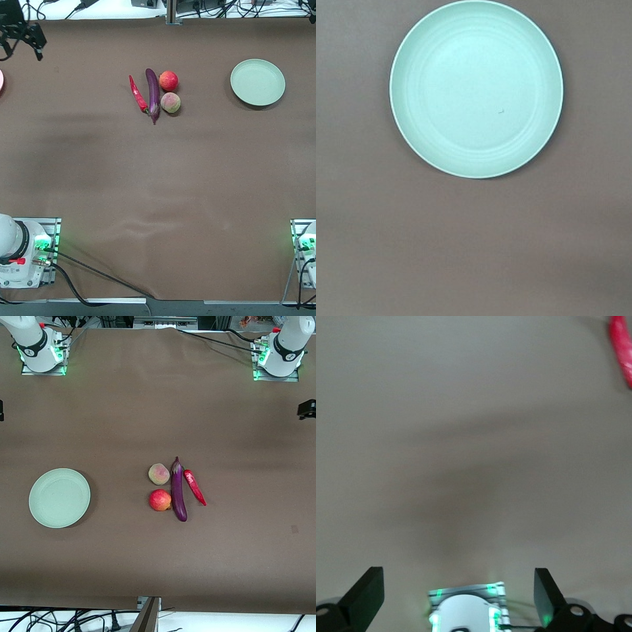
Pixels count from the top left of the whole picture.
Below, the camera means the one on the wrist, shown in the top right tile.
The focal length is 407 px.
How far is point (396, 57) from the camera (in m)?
0.521
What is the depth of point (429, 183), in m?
0.583
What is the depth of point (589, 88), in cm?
54.2
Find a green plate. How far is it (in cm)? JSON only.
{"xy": [476, 89], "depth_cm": 54.5}
